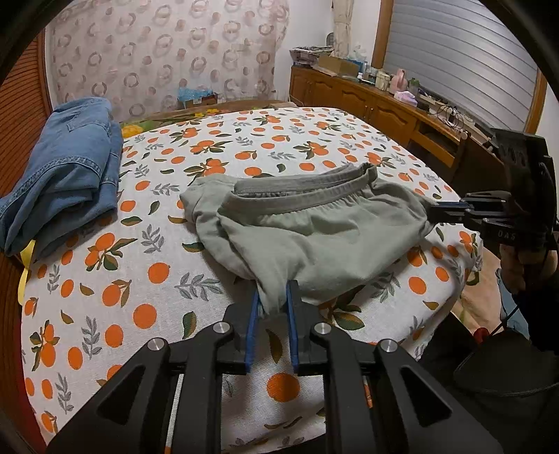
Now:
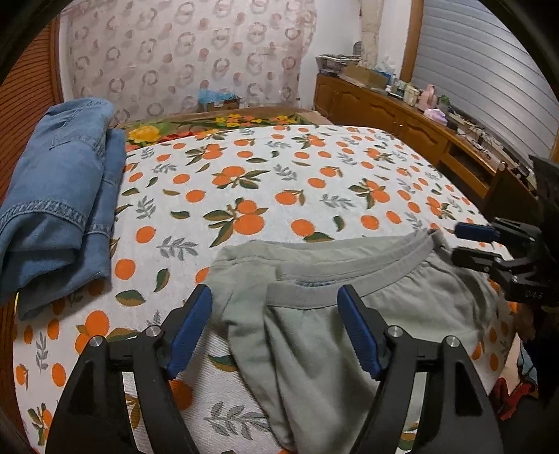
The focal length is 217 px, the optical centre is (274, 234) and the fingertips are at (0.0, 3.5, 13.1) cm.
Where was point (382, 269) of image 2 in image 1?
[316, 191]
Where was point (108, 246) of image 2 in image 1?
[115, 193]
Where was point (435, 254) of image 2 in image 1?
[368, 186]
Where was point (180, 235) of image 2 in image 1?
[167, 182]
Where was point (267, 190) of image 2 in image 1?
[230, 152]
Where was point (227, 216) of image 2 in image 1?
[200, 169]
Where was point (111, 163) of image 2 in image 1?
[115, 142]
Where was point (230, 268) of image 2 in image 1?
[199, 188]
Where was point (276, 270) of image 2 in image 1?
[230, 187]
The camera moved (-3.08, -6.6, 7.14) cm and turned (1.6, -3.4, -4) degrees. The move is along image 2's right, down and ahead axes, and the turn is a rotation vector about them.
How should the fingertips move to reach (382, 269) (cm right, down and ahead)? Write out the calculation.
Match in image 1: (316, 191)
Lens distortion: too large to triangulate
Estimated depth ~ 15.3 cm
Right of the camera ~ 8.5 cm
Down from the camera ~ 2.7 cm
Offset = (right, down, depth) - fingertips = (8.5, 2.7, 15.3) - (0.0, 3.5, 13.1) = (8.5, -0.8, 2.2) cm
Between the fingers? no
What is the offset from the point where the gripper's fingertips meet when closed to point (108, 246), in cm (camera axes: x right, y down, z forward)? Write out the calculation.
Match in image 1: (115, 193)
Lens distortion: too large to triangulate
Estimated depth ~ 14.4 cm
Right of the camera ~ -14.1 cm
Down from the camera ~ 1.0 cm
Offset = (right, down, depth) - fingertips = (-14.1, 1.0, 14.4) - (0.0, 3.5, 13.1) = (-14.1, -2.5, 1.3) cm
Between the fingers? no
